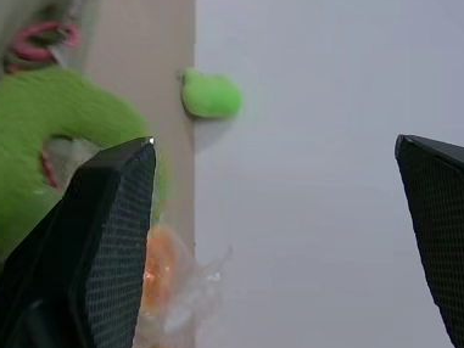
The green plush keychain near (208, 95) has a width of 9.1 cm.
